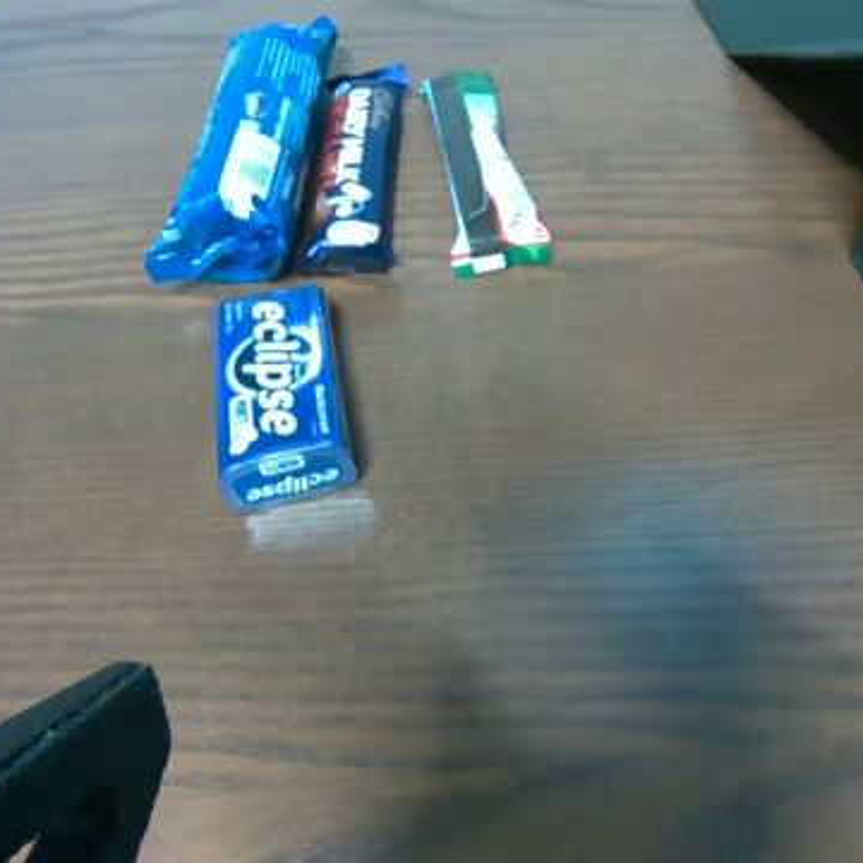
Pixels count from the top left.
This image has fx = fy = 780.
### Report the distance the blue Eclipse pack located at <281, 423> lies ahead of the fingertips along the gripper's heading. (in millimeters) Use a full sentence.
Moving straight along its axis, the tool tip reaches the level of the blue Eclipse pack located at <281, 423> after 144 mm.

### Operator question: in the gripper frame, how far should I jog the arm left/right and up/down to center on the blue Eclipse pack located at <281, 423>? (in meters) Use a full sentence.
The in-plane displacement from the gripper axis to the blue Eclipse pack located at <281, 423> amounts to 0.070 m left and 0.029 m down.

